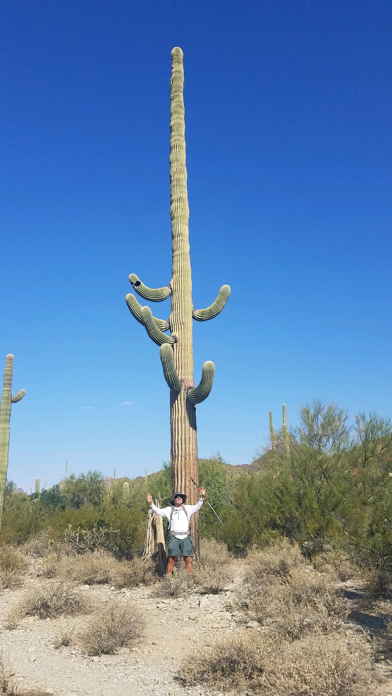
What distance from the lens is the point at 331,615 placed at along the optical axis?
6.11 meters

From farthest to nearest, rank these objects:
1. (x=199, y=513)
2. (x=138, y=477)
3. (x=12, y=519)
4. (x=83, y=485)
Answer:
(x=138, y=477) → (x=83, y=485) → (x=12, y=519) → (x=199, y=513)

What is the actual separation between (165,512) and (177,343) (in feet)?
11.1

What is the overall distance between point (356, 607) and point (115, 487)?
1976cm

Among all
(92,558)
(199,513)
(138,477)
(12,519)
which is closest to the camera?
(92,558)

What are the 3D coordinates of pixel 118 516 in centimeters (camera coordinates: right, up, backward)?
(-183, -397, -1231)

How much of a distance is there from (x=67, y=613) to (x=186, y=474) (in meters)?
3.40

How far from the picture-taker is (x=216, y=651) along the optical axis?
493cm

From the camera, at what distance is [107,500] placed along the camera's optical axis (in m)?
20.4

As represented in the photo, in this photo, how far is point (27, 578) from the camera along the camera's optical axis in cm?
1027

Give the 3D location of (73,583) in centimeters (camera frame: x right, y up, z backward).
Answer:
(-213, -409, -907)

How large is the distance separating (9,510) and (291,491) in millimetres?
11676

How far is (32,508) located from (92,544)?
31.3 ft

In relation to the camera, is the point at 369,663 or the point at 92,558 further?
the point at 92,558

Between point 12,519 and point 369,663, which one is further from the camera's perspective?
point 12,519

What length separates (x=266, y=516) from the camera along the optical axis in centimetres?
1159

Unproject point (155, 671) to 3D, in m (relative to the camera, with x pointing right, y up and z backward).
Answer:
(-0.40, -3.21, -5.18)

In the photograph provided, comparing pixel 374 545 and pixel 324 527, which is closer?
pixel 374 545

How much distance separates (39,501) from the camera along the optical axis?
22094mm

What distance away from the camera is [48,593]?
741 centimetres

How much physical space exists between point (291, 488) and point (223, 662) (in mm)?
7349

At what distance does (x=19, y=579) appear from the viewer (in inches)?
389

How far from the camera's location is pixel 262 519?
38.0 ft
